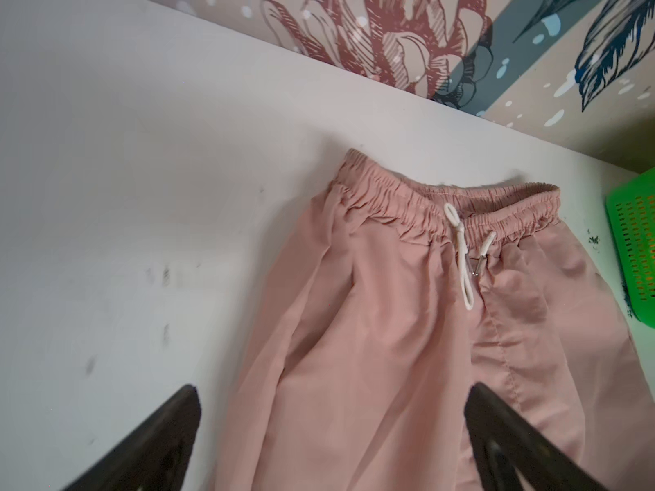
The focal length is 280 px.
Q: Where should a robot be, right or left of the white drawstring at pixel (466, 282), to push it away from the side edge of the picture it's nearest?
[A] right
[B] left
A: A
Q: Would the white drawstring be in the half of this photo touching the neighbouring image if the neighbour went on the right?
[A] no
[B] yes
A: B
